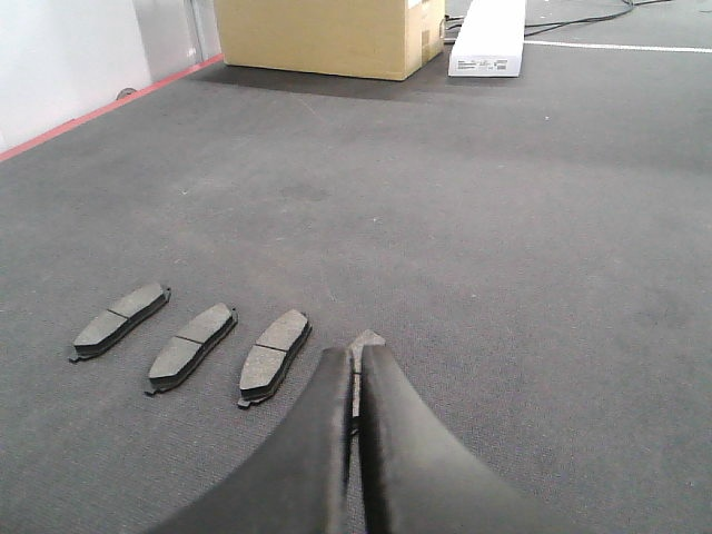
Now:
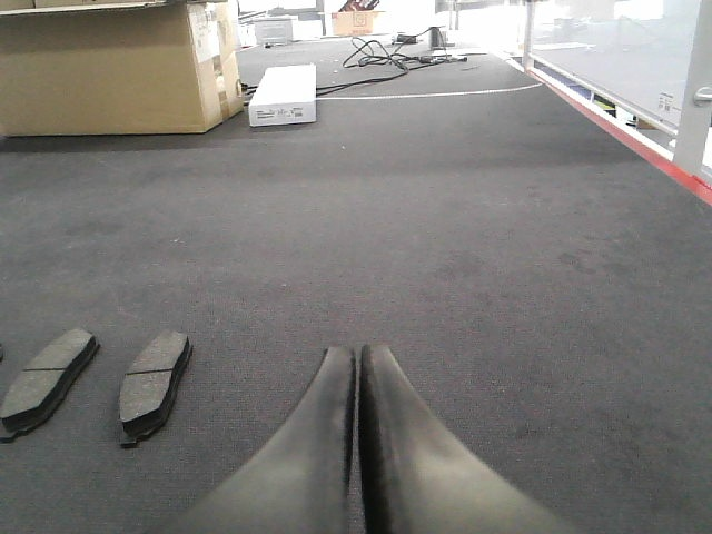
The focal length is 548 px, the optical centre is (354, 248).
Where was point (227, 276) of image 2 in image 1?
[420, 273]
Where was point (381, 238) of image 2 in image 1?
[578, 255]
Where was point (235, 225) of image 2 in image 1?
[429, 210]
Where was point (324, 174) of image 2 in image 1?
[523, 154]
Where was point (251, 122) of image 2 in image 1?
[451, 72]
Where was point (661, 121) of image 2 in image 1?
out of view
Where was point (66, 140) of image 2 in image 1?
[277, 75]
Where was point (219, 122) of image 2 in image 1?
[418, 68]
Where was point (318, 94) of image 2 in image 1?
[526, 34]
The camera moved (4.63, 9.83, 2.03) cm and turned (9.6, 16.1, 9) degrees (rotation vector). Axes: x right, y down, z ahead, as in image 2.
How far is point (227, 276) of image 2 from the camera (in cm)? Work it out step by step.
Same point in image 1: (420, 273)
Lens distortion: small
Without the rotation = (420, 273) rotated by (-9.6, -16.1, -9) degrees = (276, 369)
Shift in y = 369 - 276 = 93 px
Pixels from centre = 369 - 248 = 121 px
Depth = (focal length * move down - pixels from centre * move ahead) / shift = (548 * 9.83 - 121 * 2.03) / 93 = (5386.84 - 245.63) / 93 = 5141.21 / 93 = 55.3 cm
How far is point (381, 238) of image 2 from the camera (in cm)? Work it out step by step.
Same point in image 1: (578, 255)
Lens distortion: small
Without the rotation = (578, 255) rotated by (-9.6, -16.1, -9) degrees = (420, 323)
Shift in y = 323 - 238 = 85 px
Pixels from centre = 323 - 248 = 75 px
Depth = (focal length * move down - pixels from centre * move ahead) / shift = (548 * 9.83 - 75 * 2.03) / 85 = (5386.84 - 152.25) / 85 = 5234.59 / 85 = 61.6 cm
